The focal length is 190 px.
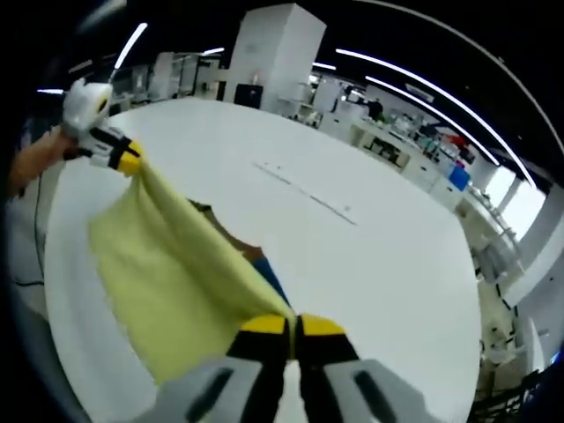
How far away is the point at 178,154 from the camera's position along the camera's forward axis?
16.20 inches

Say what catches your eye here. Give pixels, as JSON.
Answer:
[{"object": "bare forearm", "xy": [31, 163]}]

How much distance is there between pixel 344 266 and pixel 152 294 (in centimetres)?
26.9

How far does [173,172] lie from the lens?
0.352 meters

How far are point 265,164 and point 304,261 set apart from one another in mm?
298

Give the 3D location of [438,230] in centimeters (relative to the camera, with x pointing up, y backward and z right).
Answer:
(-1.1, -46.6, 48.4)

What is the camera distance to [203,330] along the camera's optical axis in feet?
0.493

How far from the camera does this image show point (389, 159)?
3855 mm

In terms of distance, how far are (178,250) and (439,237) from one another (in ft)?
2.084

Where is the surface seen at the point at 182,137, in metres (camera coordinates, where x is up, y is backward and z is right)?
(0.311, -0.507, -0.372)

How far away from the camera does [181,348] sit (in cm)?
12.9

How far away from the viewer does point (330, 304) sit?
22.6cm

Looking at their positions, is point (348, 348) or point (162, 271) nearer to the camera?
point (348, 348)

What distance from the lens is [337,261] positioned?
0.283 metres

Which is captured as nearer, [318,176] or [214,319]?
[214,319]

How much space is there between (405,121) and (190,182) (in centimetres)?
593.7

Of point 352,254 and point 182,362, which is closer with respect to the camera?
point 182,362

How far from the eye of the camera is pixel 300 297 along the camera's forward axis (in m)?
0.225
